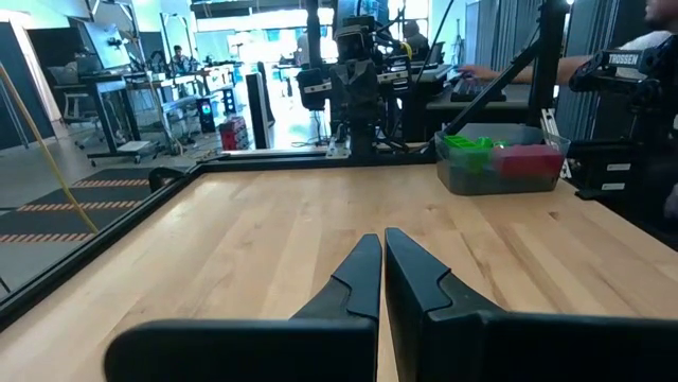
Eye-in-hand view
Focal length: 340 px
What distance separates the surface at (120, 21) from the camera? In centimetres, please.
Somewhere near 389.4 centimetres.

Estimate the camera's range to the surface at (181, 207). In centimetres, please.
It's about 60.1 centimetres away.

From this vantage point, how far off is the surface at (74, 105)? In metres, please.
It's about 4.867 metres away.

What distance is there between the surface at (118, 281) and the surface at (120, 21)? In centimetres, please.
They're about 465.6 centimetres apart.

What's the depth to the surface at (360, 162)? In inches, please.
I'd estimate 29.7 inches.

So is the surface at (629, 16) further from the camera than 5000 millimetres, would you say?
No

